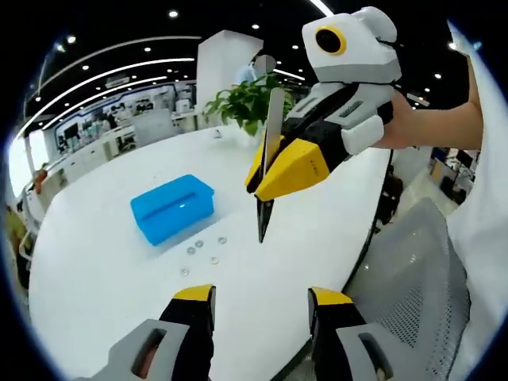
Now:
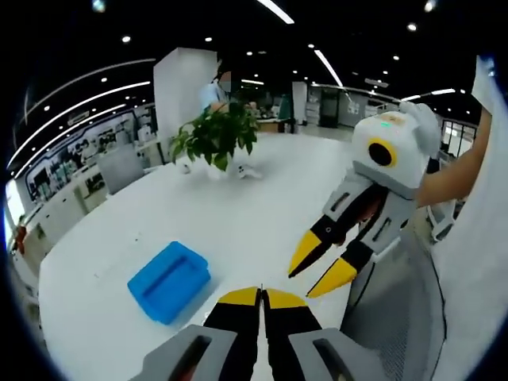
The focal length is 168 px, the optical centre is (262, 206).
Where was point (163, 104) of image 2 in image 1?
[205, 81]
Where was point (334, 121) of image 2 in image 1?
hidden
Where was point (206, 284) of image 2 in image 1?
[207, 217]
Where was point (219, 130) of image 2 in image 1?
[254, 96]
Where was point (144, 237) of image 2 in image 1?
[161, 177]
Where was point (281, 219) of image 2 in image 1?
hidden
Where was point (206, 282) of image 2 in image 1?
[208, 216]
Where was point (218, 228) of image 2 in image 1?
[235, 178]
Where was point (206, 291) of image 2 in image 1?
[205, 222]
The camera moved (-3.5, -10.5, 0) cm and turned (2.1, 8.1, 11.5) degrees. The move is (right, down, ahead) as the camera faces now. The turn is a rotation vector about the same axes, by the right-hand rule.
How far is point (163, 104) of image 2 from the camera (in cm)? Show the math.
Match in image 1: (205, 81)
Lens distortion: too large to triangulate
Depth: about 243.4 cm
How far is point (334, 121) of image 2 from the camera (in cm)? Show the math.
Match in image 1: hidden, so can't triangulate
Depth: about 537.5 cm
